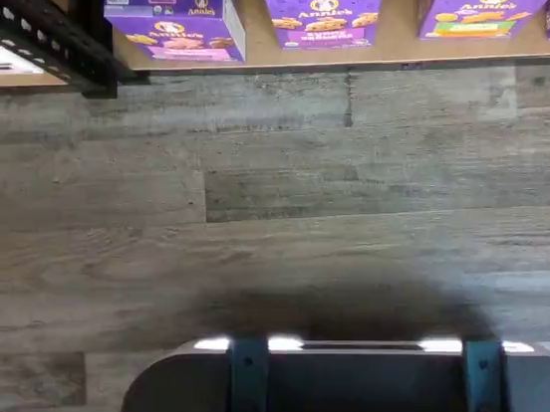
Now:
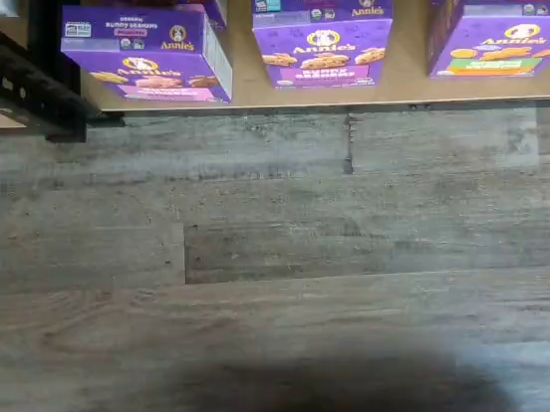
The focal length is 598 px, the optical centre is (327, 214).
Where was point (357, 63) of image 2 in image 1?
[354, 26]
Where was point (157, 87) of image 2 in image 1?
[182, 48]
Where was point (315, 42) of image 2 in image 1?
[317, 7]
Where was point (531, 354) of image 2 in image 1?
[506, 282]
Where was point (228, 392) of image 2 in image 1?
[244, 314]
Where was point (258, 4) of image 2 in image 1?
out of view
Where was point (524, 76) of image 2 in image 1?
[502, 37]
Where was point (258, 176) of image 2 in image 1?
[268, 128]
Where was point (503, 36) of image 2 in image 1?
[479, 2]
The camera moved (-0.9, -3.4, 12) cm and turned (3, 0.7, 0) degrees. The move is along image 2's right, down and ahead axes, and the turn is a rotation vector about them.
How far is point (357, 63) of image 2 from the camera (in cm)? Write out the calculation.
Same point in image 1: (354, 26)
Lens distortion: small
Without the rotation = (354, 26) rotated by (-3, -0.7, 0) degrees = (346, 60)
Disparity in x = 346 - 357 = -11 px
Pixels from centre = 346 - 327 = 19 px
Depth = (focal length × move right - pixels from centre × move ahead) / disparity = (598 × (-0.9) - 19 × 12) / (-11) = (-538.2 - 228) / (-11) = -766.2 / (-11) = 69.7 cm
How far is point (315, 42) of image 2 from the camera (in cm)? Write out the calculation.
Same point in image 1: (317, 7)
Lens distortion: small
Without the rotation = (317, 7) rotated by (-3, -0.7, 0) degrees = (310, 41)
Disparity in x = 310 - 315 = -5 px, too small to triangulate
Estimated depth ≈ 63.0 cm
